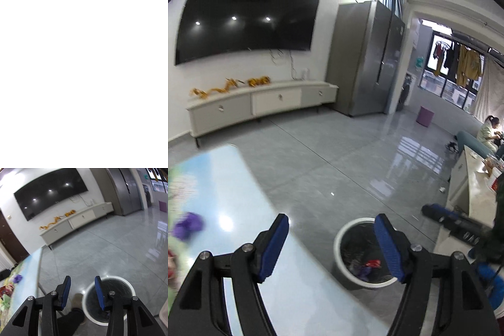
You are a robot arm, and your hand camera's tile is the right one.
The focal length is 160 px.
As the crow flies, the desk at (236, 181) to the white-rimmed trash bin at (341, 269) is 35 centimeters.
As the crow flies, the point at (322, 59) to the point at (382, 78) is 93 centimeters.
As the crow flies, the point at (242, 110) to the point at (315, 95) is 92 centimeters.
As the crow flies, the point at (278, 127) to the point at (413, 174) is 140 centimeters.
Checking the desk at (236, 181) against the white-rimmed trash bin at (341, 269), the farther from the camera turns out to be the white-rimmed trash bin.
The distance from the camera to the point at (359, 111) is 217 centimeters.
